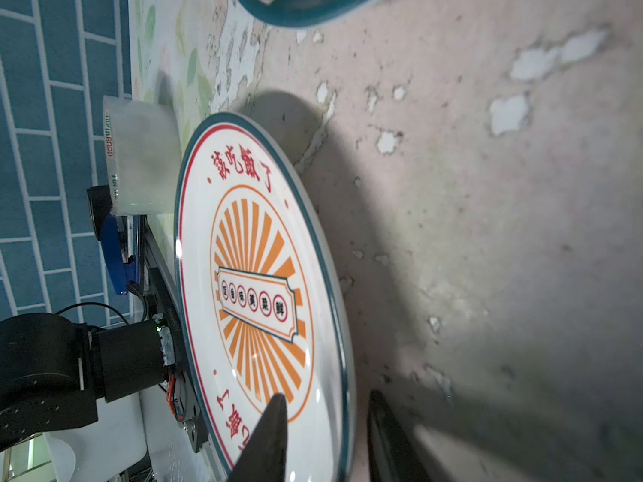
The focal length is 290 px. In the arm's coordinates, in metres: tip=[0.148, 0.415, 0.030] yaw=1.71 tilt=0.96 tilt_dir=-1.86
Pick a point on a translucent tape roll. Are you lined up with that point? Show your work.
Translucent tape roll: at (140, 152)
Where the gripper would land if it went straight down: (353, 389)
Gap right in the picture ≈ -0.204 m
Gap up in the picture ≈ 0.101 m
Picture right, in the arm's axes = (cos(yaw), sin(yaw)) = (cos(1.71), sin(1.71)) = (-0.139, 0.990)
Picture up, in the arm's axes = (-sin(yaw), cos(yaw)) = (-0.990, -0.139)
Move = gap right * picture right + gap up * picture up = -0.204 * (-0.139, 0.990) + 0.101 * (-0.990, -0.139) = (-0.072, -0.216) m
Goal = tip + move = (0.148, 0.415) + (-0.072, -0.216) = (0.076, 0.199) m
Length of the move = sqrt((-0.072)^2 + (-0.216)^2) = 0.228 m
Lined up (within 0.02 m)? 0.228 >= 0.02, so no
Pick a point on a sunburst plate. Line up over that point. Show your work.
Sunburst plate: at (256, 284)
Where the gripper would land if it went straight down: (353, 389)
Gap right in the picture ≈ -0.062 m
Gap up in the picture ≈ 0.025 m
Picture right, in the arm's axes = (cos(yaw), sin(yaw)) = (cos(1.71), sin(1.71)) = (-0.139, 0.990)
Picture up, in the arm's axes = (-sin(yaw), cos(yaw)) = (-0.990, -0.139)
Move = gap right * picture right + gap up * picture up = -0.062 * (-0.139, 0.990) + 0.025 * (-0.990, -0.139) = (-0.016, -0.065) m
Goal = tip + move = (0.148, 0.415) + (-0.016, -0.065) = (0.132, 0.350) m
Length of the move = sqrt((-0.016)^2 + (-0.065)^2) = 0.067 m
Lined up to begin with (within 0.02 m)? 0.067 >= 0.02, so no
